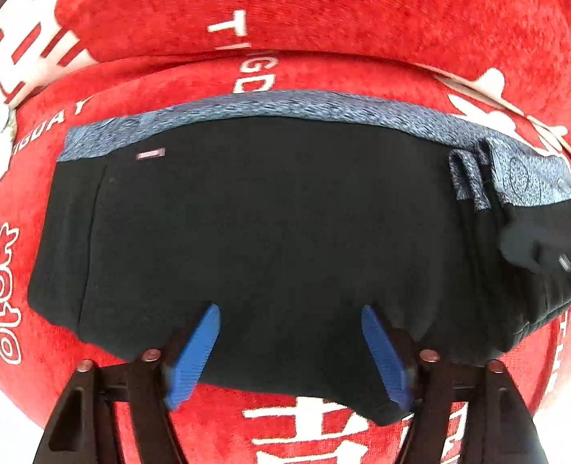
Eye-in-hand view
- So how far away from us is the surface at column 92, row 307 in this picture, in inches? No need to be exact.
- Looks like 6in.
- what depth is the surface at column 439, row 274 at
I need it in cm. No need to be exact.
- Close to 16cm.
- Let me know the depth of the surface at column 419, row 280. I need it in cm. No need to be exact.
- Looks like 16cm.
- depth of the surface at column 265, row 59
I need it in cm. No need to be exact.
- 21cm, roughly.
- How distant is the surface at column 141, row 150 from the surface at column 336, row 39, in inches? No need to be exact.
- About 8in.
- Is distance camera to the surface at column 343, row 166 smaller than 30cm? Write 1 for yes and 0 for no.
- 1
